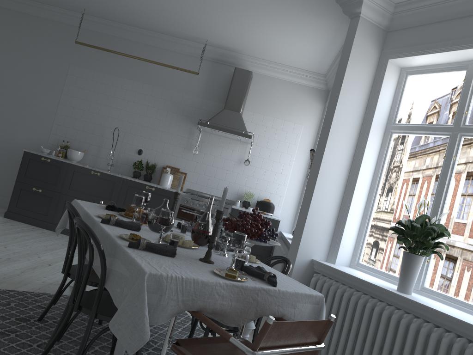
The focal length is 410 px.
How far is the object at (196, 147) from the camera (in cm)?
643.5
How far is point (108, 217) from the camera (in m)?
2.886
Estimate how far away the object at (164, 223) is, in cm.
240.0
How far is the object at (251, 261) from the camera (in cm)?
275.6
